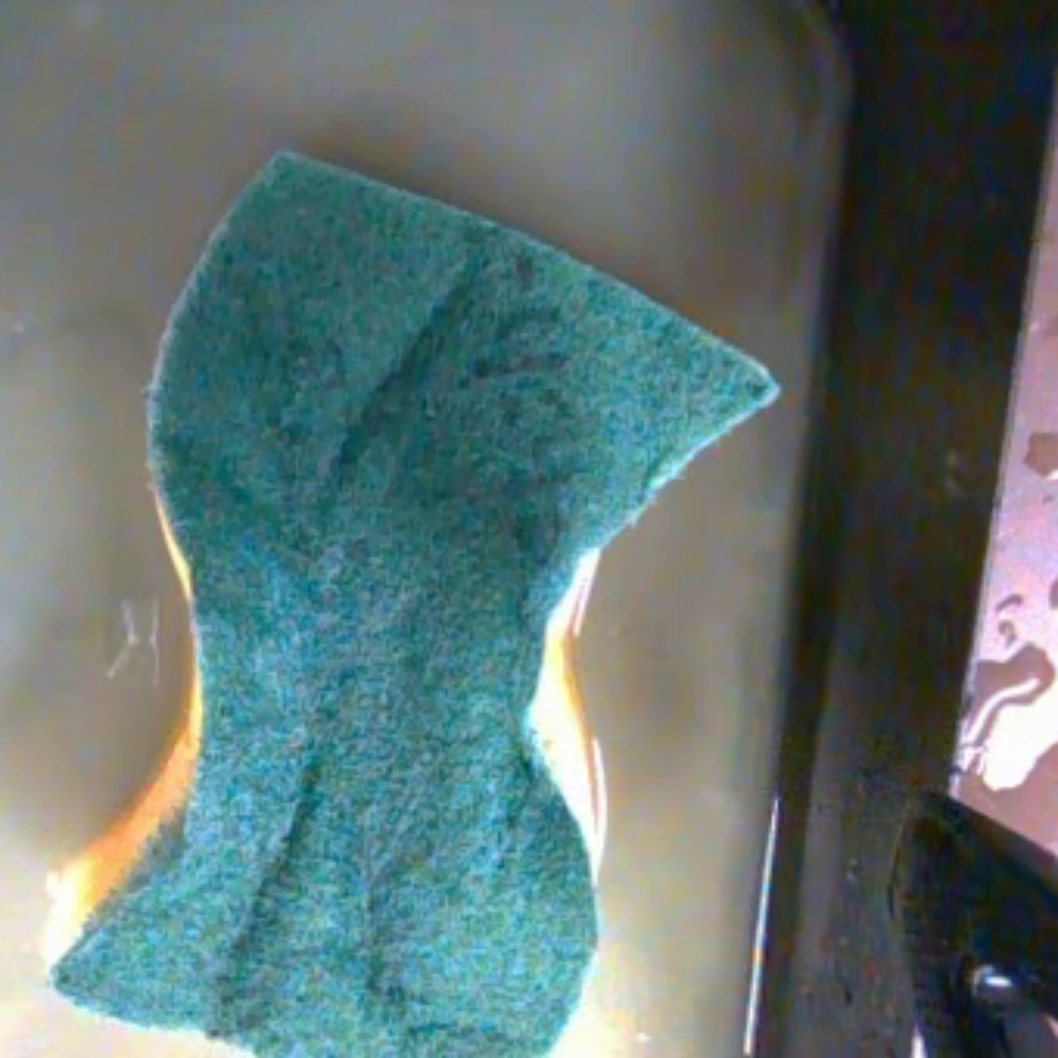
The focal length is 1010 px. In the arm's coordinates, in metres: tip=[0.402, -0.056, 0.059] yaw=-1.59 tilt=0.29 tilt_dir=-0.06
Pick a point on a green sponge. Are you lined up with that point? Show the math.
Green sponge: at (402, 574)
Spot straight below the gripper: (387, 718)
Offset right in the picture: about 0.002 m
Offset up in the picture: about 0.019 m
Picture right, in the arm's axes = (cos(yaw), sin(yaw)) = (cos(-1.59), sin(-1.59)) = (-0.019, -1.000)
Picture up, in the arm's axes = (-sin(yaw), cos(yaw)) = (1.000, -0.019)
Move = offset right * picture right + offset up * picture up = 0.002 * (-0.019, -1.000) + 0.019 * (1.000, -0.019) = (0.019, -0.002) m
Target = tip + move = (0.402, -0.056) + (0.019, -0.002) = (0.421, -0.058) m
Distance to move = sqrt(0.019^2 + (-0.002)^2) = 0.019 m
Lined up (within 0.02 m)? 0.019 < 0.02, so yes
